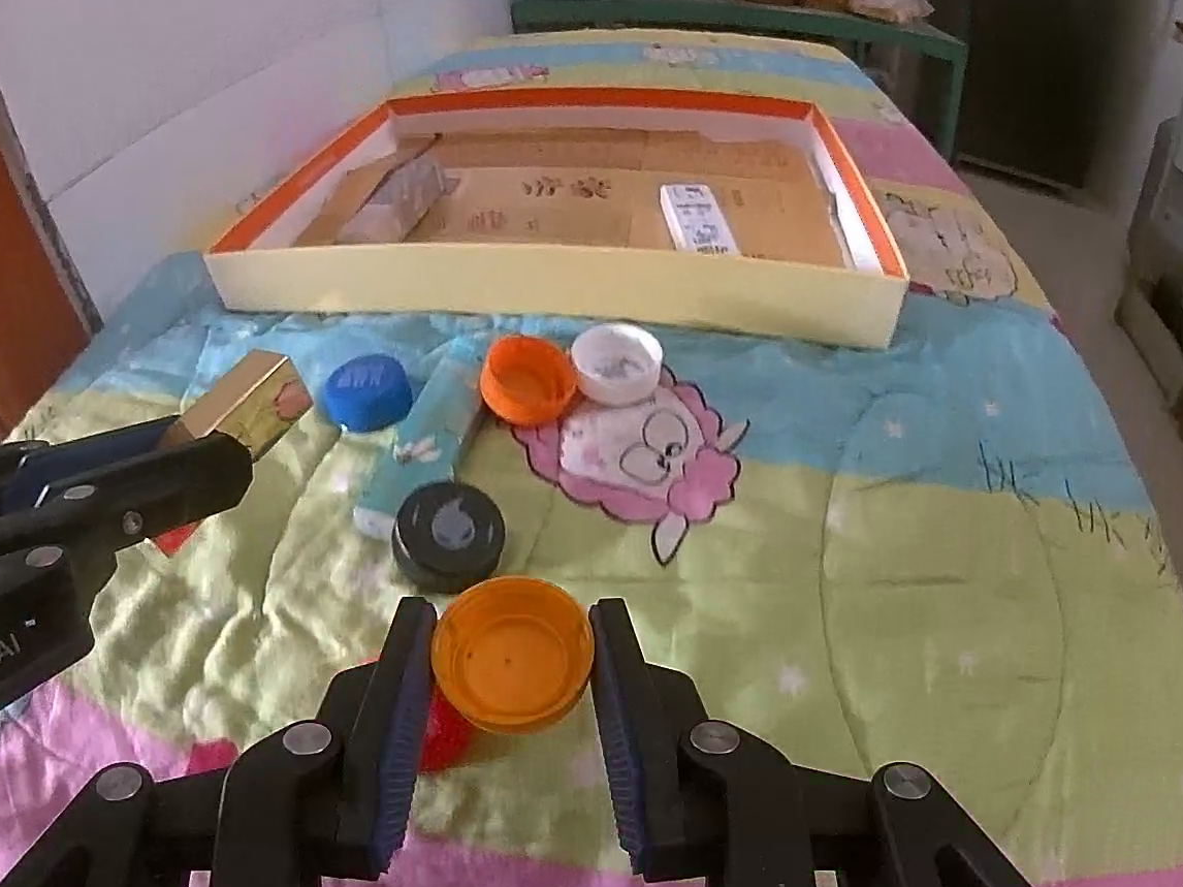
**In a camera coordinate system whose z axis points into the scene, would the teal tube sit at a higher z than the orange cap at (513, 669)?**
yes

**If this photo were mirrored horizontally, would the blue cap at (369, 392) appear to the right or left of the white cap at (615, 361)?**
right

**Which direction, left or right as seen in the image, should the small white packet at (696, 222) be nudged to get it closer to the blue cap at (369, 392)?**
left

